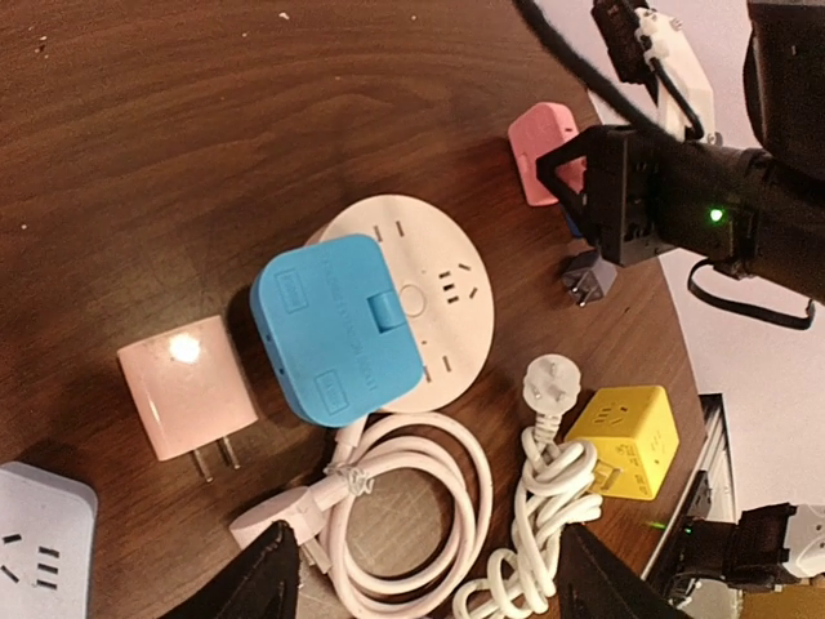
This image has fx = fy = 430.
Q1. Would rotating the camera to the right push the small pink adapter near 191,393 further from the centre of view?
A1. yes

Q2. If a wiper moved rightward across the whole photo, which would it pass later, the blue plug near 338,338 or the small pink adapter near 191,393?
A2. the blue plug

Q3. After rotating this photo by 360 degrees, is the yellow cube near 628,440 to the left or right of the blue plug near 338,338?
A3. right

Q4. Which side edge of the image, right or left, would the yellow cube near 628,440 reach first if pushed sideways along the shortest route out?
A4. right

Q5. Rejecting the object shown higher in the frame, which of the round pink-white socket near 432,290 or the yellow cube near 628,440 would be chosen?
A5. the yellow cube

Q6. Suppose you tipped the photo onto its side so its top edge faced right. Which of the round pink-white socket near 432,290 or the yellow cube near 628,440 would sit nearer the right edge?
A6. the round pink-white socket

